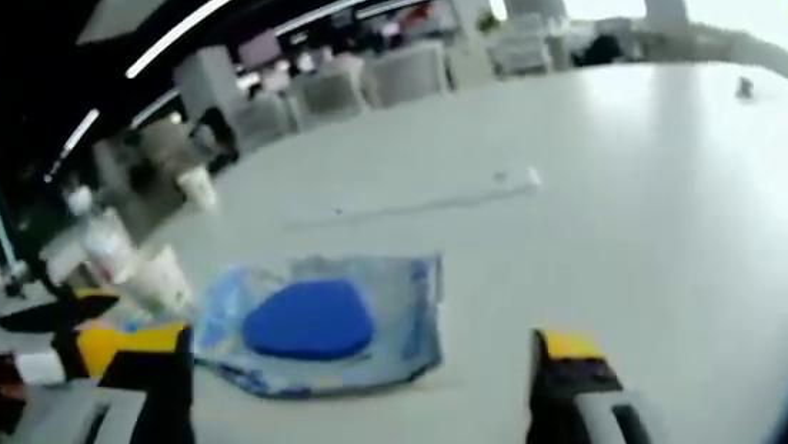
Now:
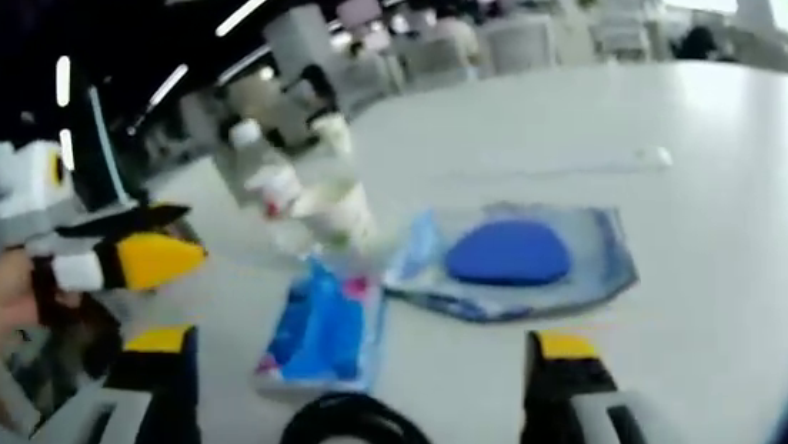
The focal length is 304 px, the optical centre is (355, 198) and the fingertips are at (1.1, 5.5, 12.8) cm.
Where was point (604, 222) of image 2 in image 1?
[421, 276]
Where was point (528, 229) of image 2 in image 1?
[329, 290]
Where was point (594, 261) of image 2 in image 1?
[399, 330]
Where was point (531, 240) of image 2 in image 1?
[330, 304]
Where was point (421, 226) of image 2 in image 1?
[226, 289]
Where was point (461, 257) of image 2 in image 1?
[257, 324]
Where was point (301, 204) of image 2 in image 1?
[125, 270]
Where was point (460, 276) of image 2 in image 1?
[254, 345]
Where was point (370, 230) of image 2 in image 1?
[185, 294]
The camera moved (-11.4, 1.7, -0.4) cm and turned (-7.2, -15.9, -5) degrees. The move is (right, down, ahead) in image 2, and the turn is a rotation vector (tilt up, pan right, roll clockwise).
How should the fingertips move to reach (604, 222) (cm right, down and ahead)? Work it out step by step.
Match in image 1: (421, 276)
Lens distortion: too large to triangulate
Depth by eye ≈ 19.5 cm
Right of the camera ≈ 21.2 cm
Down from the camera ≈ 2.0 cm
Offset = (right, down, depth) − fingertips = (21.2, 2.0, 19.5) − (1.1, 5.5, 12.8) = (20.1, -3.5, 6.7) cm
Between the fingers? no
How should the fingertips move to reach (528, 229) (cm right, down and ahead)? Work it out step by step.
Match in image 1: (329, 290)
Lens distortion: too large to triangulate
Depth by eye ≈ 24.1 cm
Right of the camera ≈ 15.5 cm
Down from the camera ≈ 2.7 cm
Offset = (right, down, depth) − fingertips = (15.5, 2.7, 24.1) − (1.1, 5.5, 12.8) = (14.4, -2.8, 11.3) cm
Between the fingers? no
